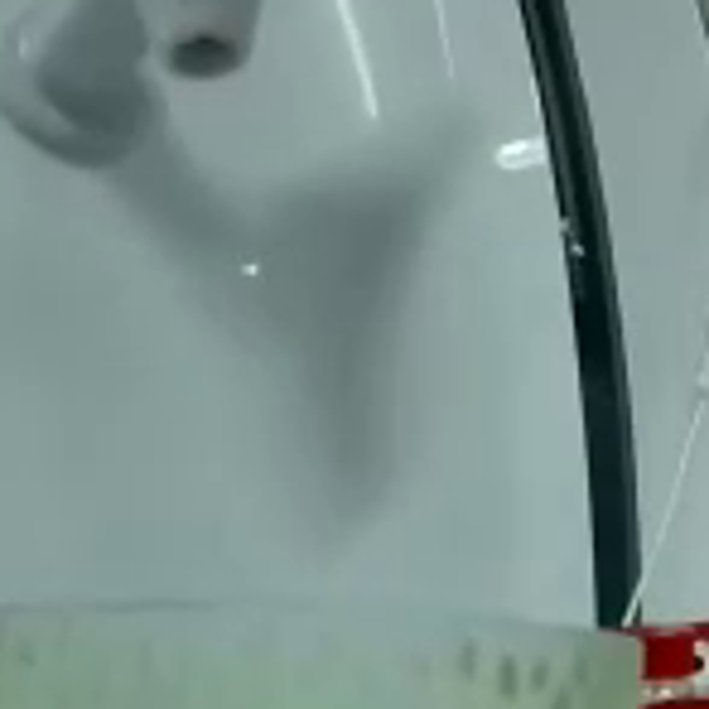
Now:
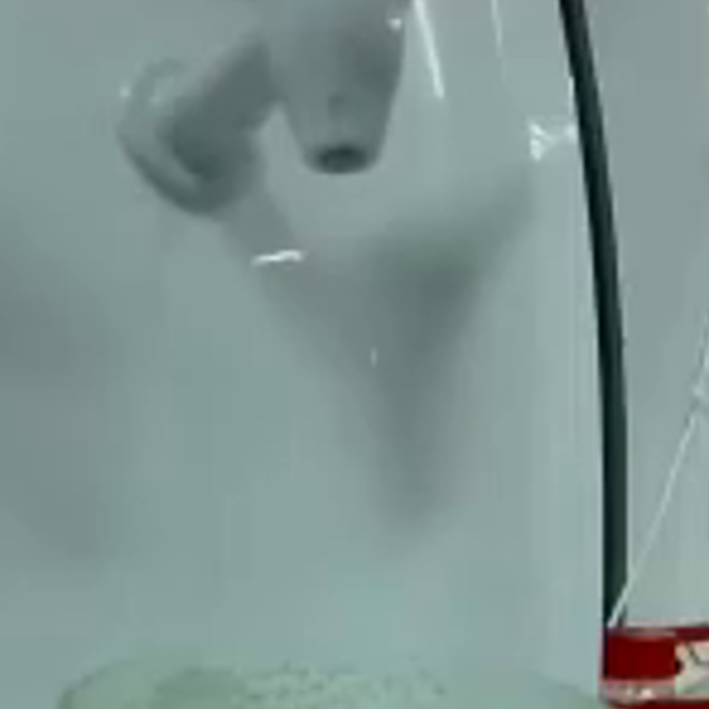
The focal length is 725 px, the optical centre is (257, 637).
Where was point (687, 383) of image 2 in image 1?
[691, 377]
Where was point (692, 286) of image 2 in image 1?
[690, 279]
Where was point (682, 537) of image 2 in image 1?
[694, 534]
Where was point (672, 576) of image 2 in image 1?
[686, 573]
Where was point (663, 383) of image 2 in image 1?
[666, 378]
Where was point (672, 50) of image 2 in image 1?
[655, 43]
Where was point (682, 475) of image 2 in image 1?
[691, 470]
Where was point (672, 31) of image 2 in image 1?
[653, 23]
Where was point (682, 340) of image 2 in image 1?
[683, 333]
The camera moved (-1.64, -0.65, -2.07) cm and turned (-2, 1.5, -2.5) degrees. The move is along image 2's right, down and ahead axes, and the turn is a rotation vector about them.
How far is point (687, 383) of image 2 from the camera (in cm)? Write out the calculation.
In image 1: (691, 377)
Lens distortion: too large to triangulate
Depth by eye ≈ 104.0 cm
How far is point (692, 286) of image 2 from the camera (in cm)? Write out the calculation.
In image 1: (690, 279)
Lens distortion: too large to triangulate
Depth by eye ≈ 100.7 cm
